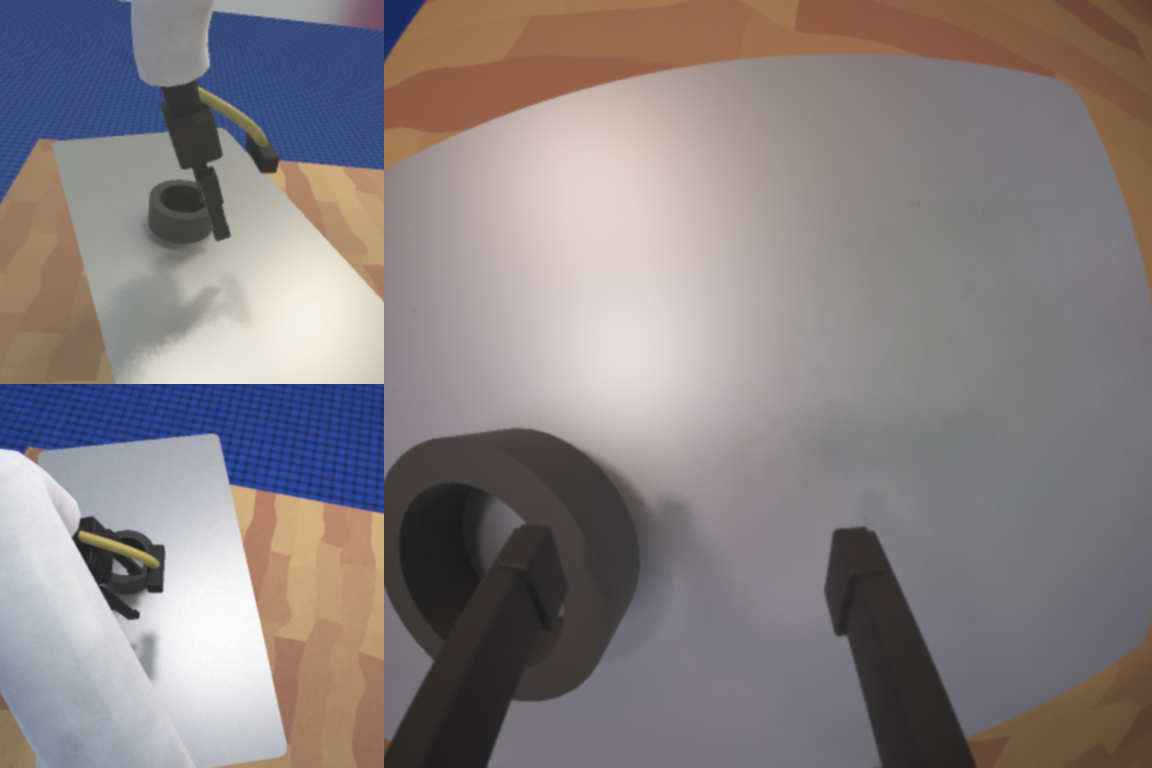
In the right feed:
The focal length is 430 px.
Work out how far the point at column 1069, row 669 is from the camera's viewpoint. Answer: About 0.181 meters.
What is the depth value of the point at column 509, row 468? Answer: About 0.120 meters.
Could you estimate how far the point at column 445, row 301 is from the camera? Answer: About 0.166 meters.
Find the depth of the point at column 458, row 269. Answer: About 0.166 meters.
